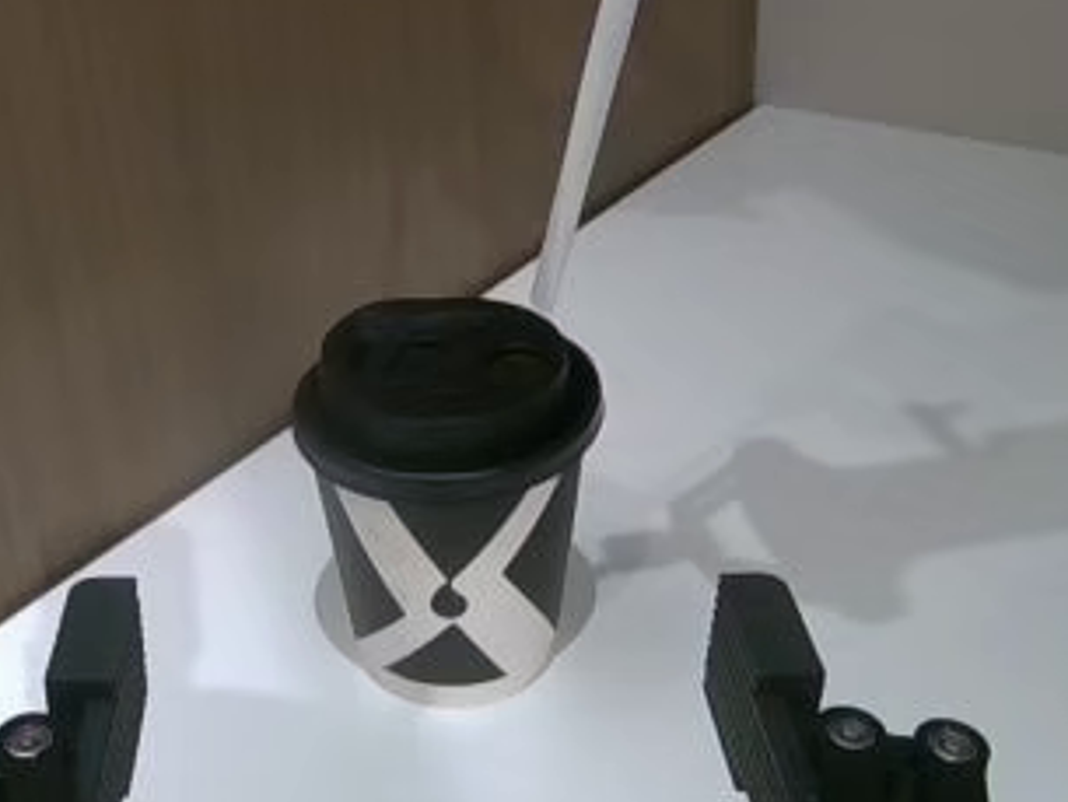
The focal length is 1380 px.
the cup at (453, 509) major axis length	120 mm
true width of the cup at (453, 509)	78 mm
